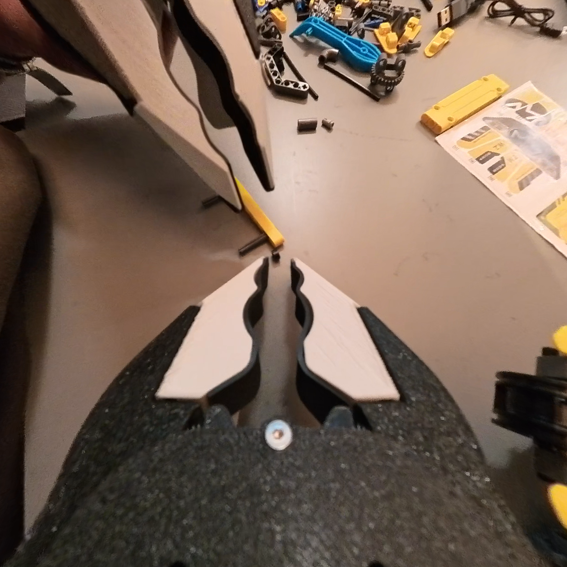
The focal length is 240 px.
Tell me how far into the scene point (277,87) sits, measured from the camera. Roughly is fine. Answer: 21 centimeters.
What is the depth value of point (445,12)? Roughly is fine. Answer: 24 centimeters.
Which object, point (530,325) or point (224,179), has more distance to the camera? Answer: Point (530,325).
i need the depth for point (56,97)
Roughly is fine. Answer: 21 centimeters.
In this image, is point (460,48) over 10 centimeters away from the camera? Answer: Yes.
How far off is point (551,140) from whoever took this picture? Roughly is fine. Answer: 21 centimeters.
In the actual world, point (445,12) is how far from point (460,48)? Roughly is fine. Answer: 4 centimeters.
